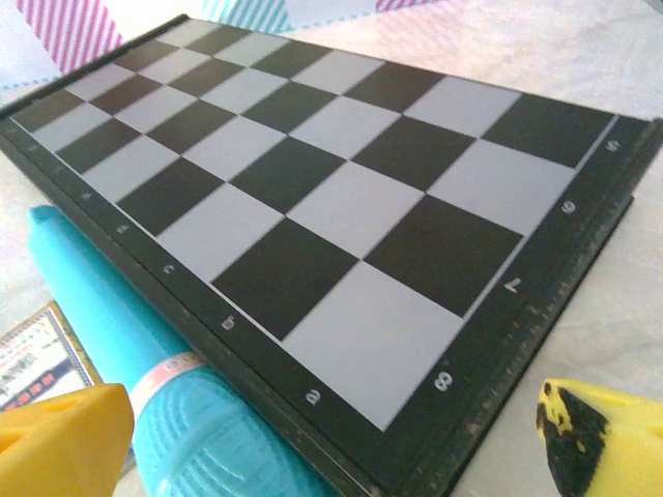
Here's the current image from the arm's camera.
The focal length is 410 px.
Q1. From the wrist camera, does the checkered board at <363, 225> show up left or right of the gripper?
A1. From what I can see, right.

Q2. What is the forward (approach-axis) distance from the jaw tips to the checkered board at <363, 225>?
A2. The checkered board at <363, 225>: 0.075 meters.

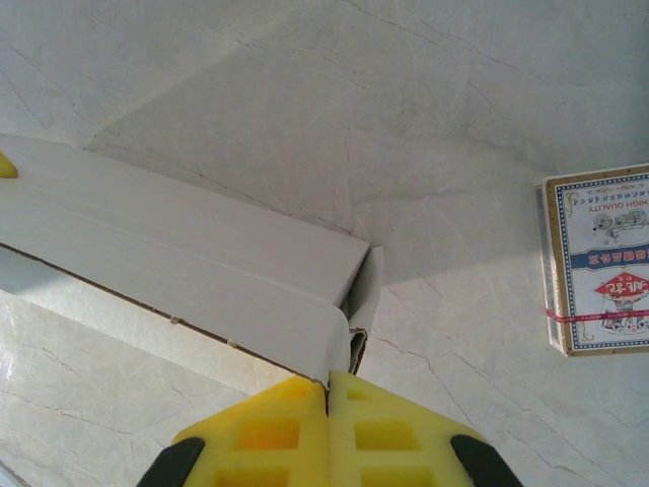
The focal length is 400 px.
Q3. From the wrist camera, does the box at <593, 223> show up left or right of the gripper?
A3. From what I can see, right.

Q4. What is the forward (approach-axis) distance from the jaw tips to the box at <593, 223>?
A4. The box at <593, 223>: 0.105 meters.

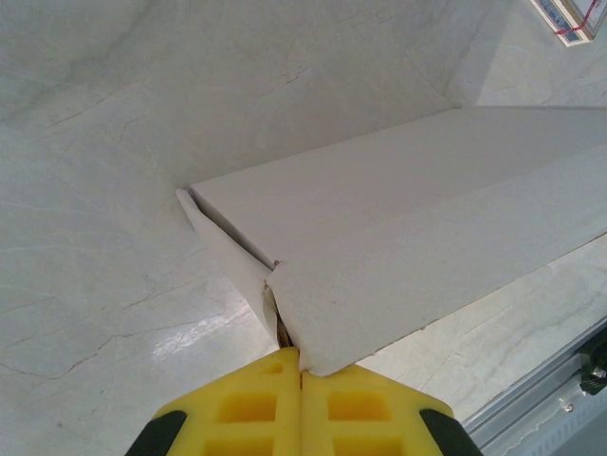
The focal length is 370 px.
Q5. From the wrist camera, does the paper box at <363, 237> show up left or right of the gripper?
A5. From what I can see, right.

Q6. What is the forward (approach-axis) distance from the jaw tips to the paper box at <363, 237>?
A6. The paper box at <363, 237>: 0.030 meters.

